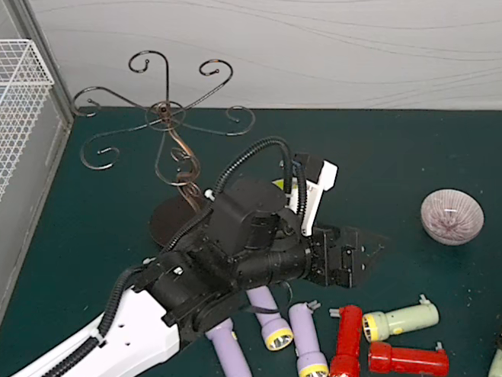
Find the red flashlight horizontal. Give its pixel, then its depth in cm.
(401, 362), 84.7 cm
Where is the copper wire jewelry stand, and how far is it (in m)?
(220, 236), 0.549 m
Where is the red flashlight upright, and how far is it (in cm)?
(346, 365), 84.8 cm
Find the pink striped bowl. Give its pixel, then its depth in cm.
(455, 217), 104.6 cm
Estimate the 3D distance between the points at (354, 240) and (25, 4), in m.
0.809
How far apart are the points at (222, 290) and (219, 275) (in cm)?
2.0
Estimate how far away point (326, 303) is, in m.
0.917
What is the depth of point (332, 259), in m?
0.621
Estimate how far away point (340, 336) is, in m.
0.885
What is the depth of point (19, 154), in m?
0.736
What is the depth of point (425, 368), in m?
0.858
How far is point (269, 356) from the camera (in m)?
0.881
